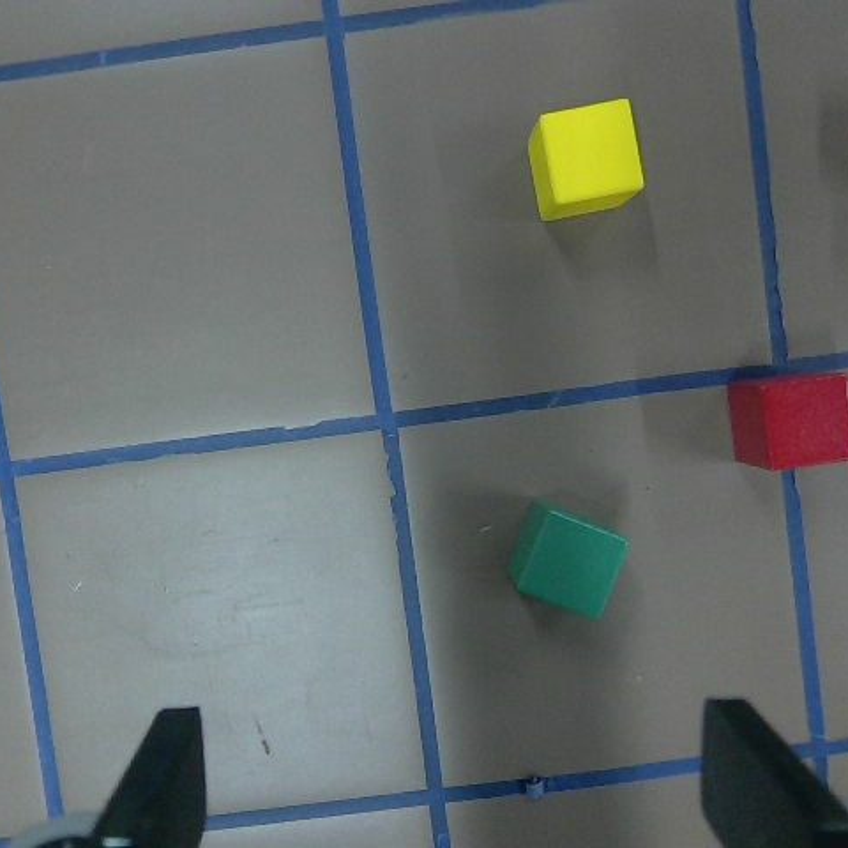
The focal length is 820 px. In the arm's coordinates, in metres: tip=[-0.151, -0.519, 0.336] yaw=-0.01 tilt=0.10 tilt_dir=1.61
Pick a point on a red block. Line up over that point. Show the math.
Red block: pixel (792, 423)
Going straight down, the gripper lands at: (411, 514)
Gap right in the image ≈ 0.208 m
Gap up in the image ≈ 0.052 m
Image right, in the arm's axes = (cos(yaw), sin(yaw)) = (cos(-0.01), sin(-0.01)) = (1.000, -0.010)
Image up, in the arm's axes = (-sin(yaw), cos(yaw)) = (0.010, 1.000)
Move = gap right × image right + gap up × image up = 0.208 × (1.000, -0.010) + 0.052 × (0.010, 1.000) = (0.209, 0.050) m
New position = tip + move = (-0.151, -0.519) + (0.209, 0.050) = (0.058, -0.469) m
Distance to move = √(0.209² + 0.050²) = 0.215 m
Lined up before the move (within 0.02 m)? 0.215 ≥ 0.02, so no
